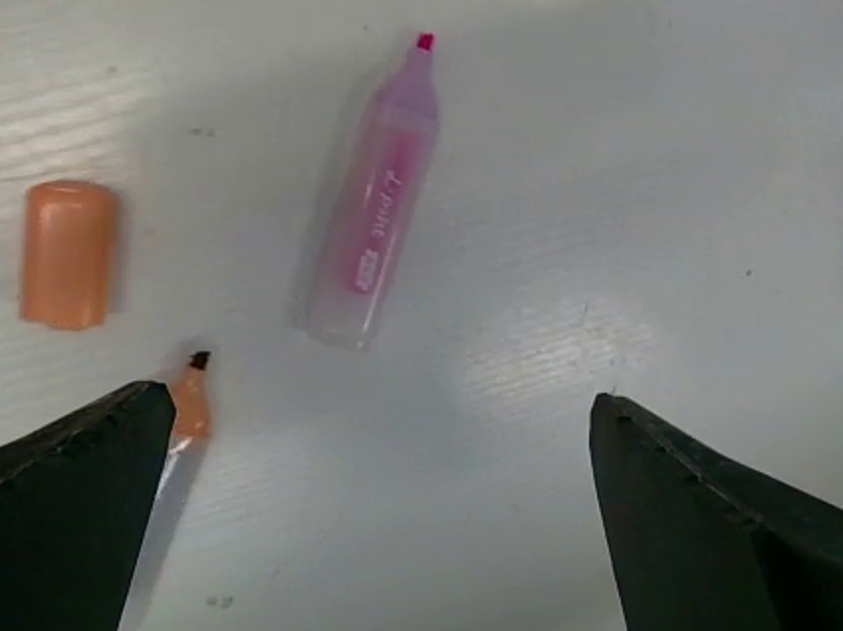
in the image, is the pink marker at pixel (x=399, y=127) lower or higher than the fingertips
Higher.
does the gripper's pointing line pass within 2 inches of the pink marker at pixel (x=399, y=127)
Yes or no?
Yes.
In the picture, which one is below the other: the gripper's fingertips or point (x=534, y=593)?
Point (x=534, y=593).
